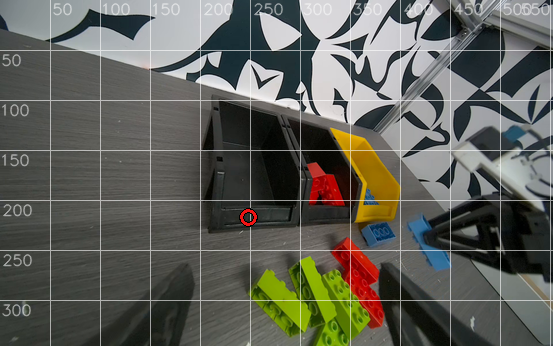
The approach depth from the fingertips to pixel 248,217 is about 13 centimetres.
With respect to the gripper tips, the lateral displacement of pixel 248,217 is 4 centimetres to the left.
